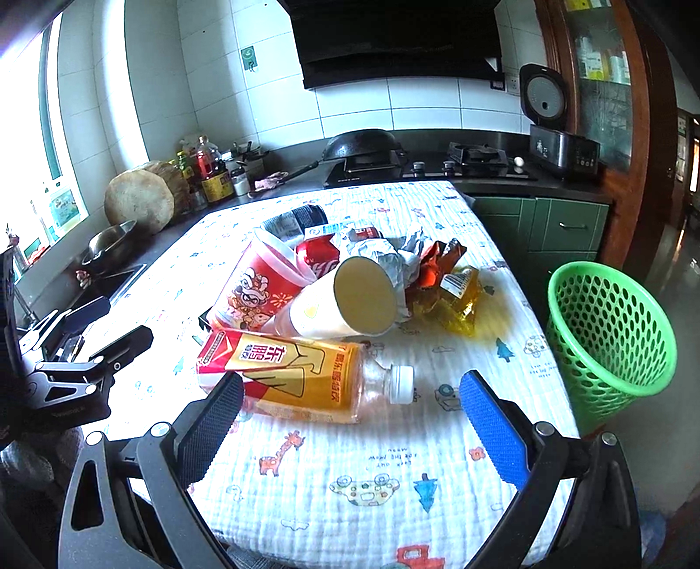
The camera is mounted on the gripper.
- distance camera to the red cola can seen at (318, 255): 32.7 cm
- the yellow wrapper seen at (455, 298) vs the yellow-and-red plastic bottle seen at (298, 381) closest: the yellow-and-red plastic bottle
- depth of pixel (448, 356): 24.7 cm
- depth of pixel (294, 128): 108.1 cm
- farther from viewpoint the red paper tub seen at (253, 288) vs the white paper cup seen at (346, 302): the red paper tub
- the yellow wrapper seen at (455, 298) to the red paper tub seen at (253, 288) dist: 19.4 cm
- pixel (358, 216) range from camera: 54.1 cm
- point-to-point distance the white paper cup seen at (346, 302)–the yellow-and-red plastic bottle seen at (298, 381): 6.9 cm
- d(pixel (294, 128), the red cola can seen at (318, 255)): 109.2 cm
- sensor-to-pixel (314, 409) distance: 18.2 cm
